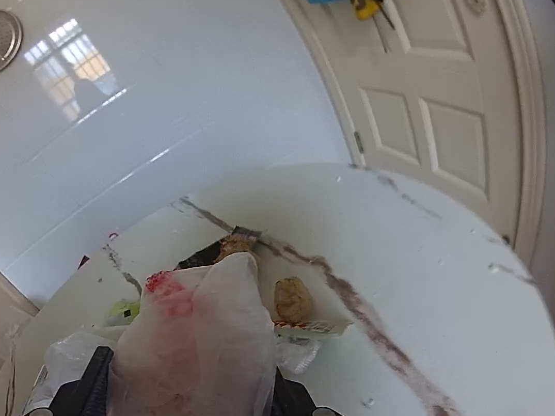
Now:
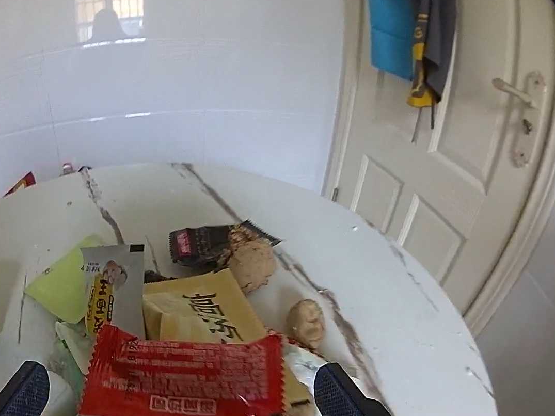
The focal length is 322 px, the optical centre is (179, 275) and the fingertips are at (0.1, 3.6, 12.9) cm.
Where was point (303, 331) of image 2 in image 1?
[282, 311]
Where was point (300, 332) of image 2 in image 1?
[281, 312]
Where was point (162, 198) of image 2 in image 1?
[169, 241]
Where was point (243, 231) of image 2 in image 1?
[233, 239]
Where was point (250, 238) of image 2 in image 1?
[237, 244]
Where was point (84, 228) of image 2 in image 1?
[114, 296]
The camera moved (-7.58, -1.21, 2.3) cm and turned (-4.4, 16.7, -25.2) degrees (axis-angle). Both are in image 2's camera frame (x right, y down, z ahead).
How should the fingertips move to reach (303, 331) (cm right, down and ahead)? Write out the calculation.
Same point in image 1: (282, 311)
Lens distortion: small
With the camera's turn undone = (282, 311) rotated by (4.4, -16.7, 25.2) degrees = (169, 304)
Parallax in x = 169 − 303 = -134 px
Pixels from centre = 169 − 179 = -10 px
Depth = (focal length × move right − pixels from centre × move ahead) ÷ parallax = (322 × (-7.58) − (-10) × 2.3) ÷ (-134) = (-2440.76 − (-23)) ÷ (-134) = -2417.76 ÷ (-134) = 18.0 cm
Right of the camera ≈ 7.4 cm
Down from the camera ≈ 3.4 cm
From the fingertips = (right, down, depth) − fingertips = (7.4, 3.4, 18.0) − (0.1, 3.6, 12.9) = (7.3, -0.2, 5.1) cm
Between the fingers? no
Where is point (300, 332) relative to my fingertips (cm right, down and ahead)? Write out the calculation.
Same point in image 1: (281, 312)
Lens distortion: small
With the camera's turn undone = (281, 312) rotated by (4.4, -16.7, 25.2) degrees = (168, 305)
Parallax in x = 168 − 300 = -132 px
Pixels from centre = 168 − 179 = -11 px
Depth = (focal length × move right − pixels from centre × move ahead) ÷ parallax = (322 × (-7.58) − (-11) × 2.3) ÷ (-132) = (-2440.76 − (-25.3)) ÷ (-132) = -2415.46 ÷ (-132) = 18.3 cm
Right of the camera ≈ 7.3 cm
Down from the camera ≈ 3.5 cm
From the fingertips = (right, down, depth) − fingertips = (7.3, 3.5, 18.3) − (0.1, 3.6, 12.9) = (7.2, -0.1, 5.4) cm
Between the fingers? no
